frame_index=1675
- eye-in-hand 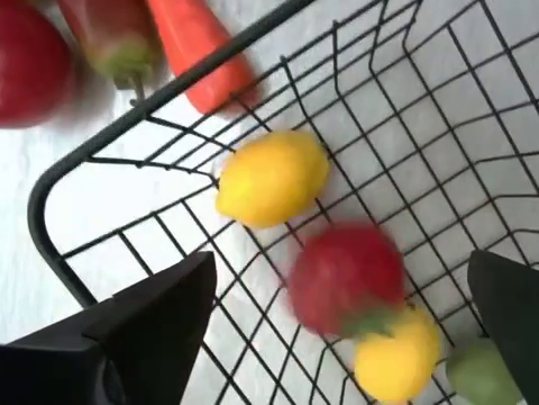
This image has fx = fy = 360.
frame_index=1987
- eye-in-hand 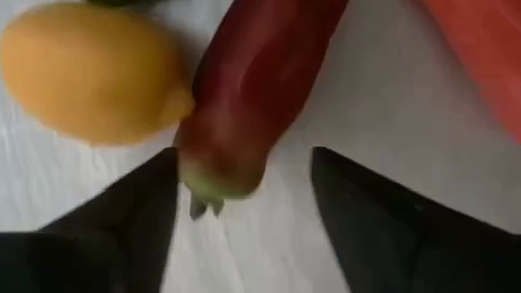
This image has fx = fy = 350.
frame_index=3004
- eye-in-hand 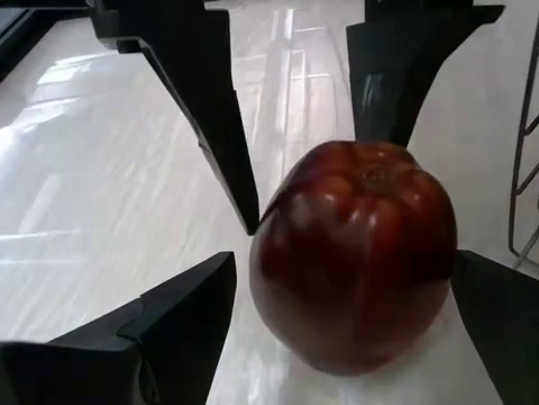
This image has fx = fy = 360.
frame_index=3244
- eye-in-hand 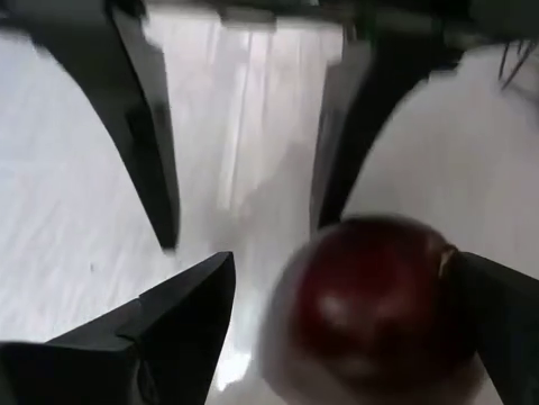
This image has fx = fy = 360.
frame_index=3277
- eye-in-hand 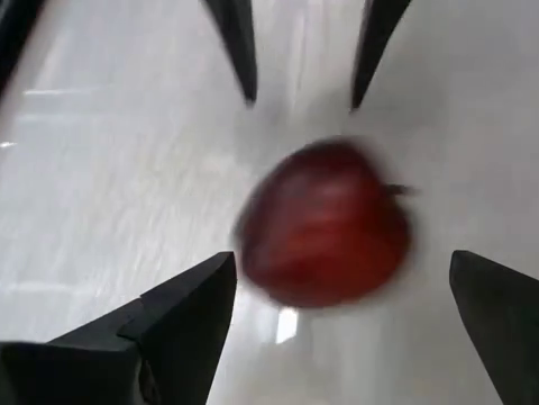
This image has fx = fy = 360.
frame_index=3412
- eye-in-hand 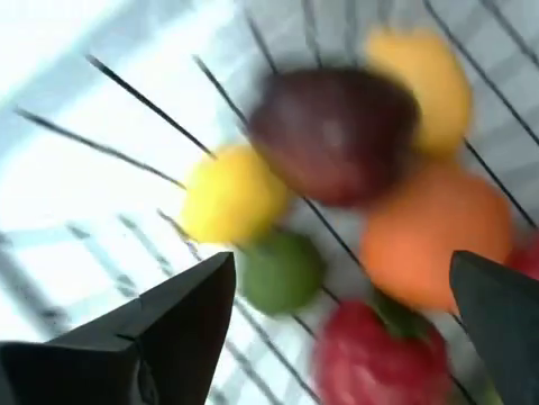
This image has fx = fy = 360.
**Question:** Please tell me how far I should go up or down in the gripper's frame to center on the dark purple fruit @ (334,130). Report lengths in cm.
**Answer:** up by 3.3 cm

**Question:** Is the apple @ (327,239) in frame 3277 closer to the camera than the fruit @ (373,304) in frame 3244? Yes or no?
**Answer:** no

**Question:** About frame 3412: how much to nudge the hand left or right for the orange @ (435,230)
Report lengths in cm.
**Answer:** right by 5.2 cm

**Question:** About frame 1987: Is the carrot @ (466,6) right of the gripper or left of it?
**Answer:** right

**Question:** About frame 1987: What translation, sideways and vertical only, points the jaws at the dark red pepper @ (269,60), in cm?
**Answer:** right by 0.8 cm and up by 3.0 cm

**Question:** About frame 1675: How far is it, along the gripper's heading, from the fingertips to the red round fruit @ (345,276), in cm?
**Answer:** about 5.4 cm

